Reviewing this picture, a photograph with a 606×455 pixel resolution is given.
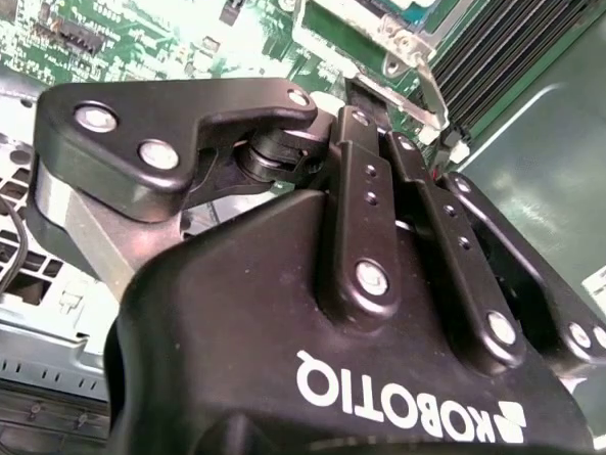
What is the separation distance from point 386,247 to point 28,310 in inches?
7.30

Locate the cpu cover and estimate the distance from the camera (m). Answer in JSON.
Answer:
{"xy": [392, 33], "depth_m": 0.172}

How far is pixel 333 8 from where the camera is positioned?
0.544 feet

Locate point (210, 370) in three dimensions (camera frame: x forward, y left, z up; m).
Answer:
(0.049, 0.011, -0.017)

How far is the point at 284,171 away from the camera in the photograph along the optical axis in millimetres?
107

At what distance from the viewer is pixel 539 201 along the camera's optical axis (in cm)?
16.9

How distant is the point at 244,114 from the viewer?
9.1 centimetres

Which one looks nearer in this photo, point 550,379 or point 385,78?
point 550,379

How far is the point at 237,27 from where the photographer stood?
6.91 inches

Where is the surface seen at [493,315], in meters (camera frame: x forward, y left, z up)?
(0.068, -0.032, -0.015)

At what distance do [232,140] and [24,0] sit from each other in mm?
144

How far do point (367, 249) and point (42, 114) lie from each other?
5.7 centimetres

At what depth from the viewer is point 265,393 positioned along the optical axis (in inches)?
1.95

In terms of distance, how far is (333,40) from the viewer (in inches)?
7.07

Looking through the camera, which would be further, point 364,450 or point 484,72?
point 484,72

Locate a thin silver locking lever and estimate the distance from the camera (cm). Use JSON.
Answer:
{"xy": [430, 90], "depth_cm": 18.0}

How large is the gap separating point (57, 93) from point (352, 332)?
0.063 m

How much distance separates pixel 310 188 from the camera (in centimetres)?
10.4

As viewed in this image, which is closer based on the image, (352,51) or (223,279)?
(223,279)
